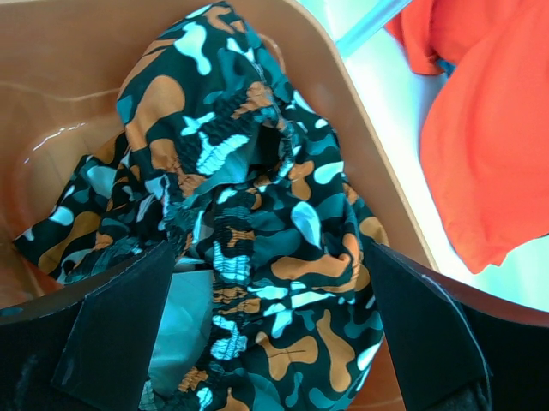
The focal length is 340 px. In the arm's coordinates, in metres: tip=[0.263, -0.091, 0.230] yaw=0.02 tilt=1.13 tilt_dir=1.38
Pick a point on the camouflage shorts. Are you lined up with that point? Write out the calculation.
Camouflage shorts: at (256, 231)
Going straight down, the gripper lands at: (214, 263)
Error right in the picture: about 0.029 m
Error up in the picture: about 0.024 m
Picture right, in the arm's axes = (cos(yaw), sin(yaw)) = (cos(0.02), sin(0.02)) = (1.000, 0.020)
Picture up, in the arm's axes = (-sin(yaw), cos(yaw)) = (-0.020, 1.000)
Move = error right * picture right + error up * picture up = 0.029 * (1.000, 0.020) + 0.024 * (-0.020, 1.000) = (0.029, 0.025) m
Goal = tip + move = (0.263, -0.091) + (0.029, 0.025) = (0.292, -0.066) m
Length of the move = sqrt(0.029^2 + 0.025^2) = 0.038 m
Lined up (within 0.02 m)? 0.038 >= 0.02, so no
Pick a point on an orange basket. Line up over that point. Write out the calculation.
Orange basket: at (86, 68)
Going straight down, the gripper lands at: (214, 263)
Error right in the picture: about -0.100 m
Error up in the picture: about 0.137 m
Picture right, in the arm's axes = (cos(yaw), sin(yaw)) = (cos(0.02), sin(0.02)) = (1.000, 0.020)
Picture up, in the arm's axes = (-sin(yaw), cos(yaw)) = (-0.020, 1.000)
Move = error right * picture right + error up * picture up = -0.100 * (1.000, 0.020) + 0.137 * (-0.020, 1.000) = (-0.103, 0.135) m
Goal = tip + move = (0.263, -0.091) + (-0.103, 0.135) = (0.160, 0.044) m
Length of the move = sqrt((-0.103)^2 + 0.135^2) = 0.170 m
Already lined up (within 0.02 m)? 0.170 >= 0.02, so no
